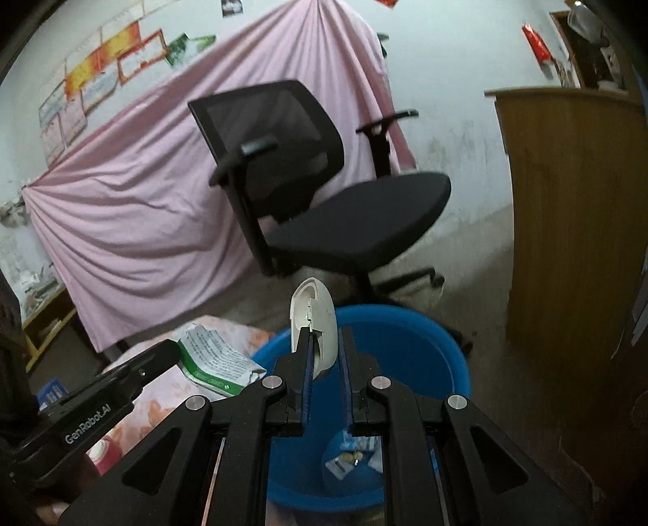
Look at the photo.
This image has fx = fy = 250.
Query: Checking: how far is the plastic shell at column 313, row 319 from my camera right now?
Result: Approx. 11.7cm.
Query: Camera distance of the blue basin at column 444, row 355?
Result: Approx. 23.4cm.
Query: Judging from the image, how far is the blue basin at column 444, row 355 from the point at column 327, row 60?
Result: Approx. 117.6cm.
Query: Which is farther out, the point at column 327, row 60 or the point at column 288, row 411?
Result: The point at column 327, row 60.
Query: Report the depth value at the point at column 187, row 258.
Result: Approx. 99.4cm.
Query: Can you tell how far the point at column 206, row 134 is from the camera?
Result: Approx. 55.7cm.
